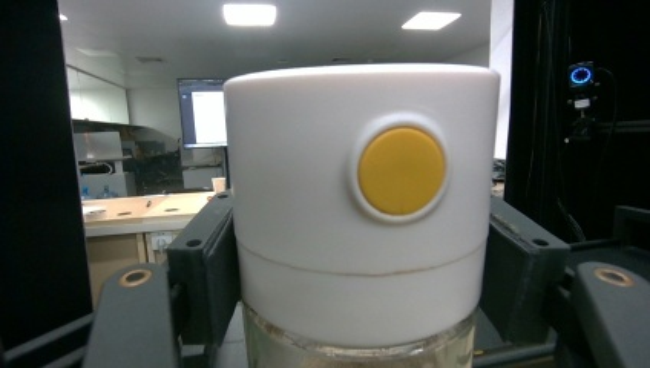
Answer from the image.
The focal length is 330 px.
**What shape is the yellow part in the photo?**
The yellow part is round.

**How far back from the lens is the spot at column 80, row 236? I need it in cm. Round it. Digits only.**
121

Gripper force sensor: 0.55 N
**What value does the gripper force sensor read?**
The gripper force sensor reads 0.55 N.

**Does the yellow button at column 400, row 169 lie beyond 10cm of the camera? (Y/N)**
N.

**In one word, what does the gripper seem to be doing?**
Grasping

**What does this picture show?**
A white-topped container with a yellow circle on its side sits between dark gripper fingers, with a room, a monitor and ceiling lights behind it.

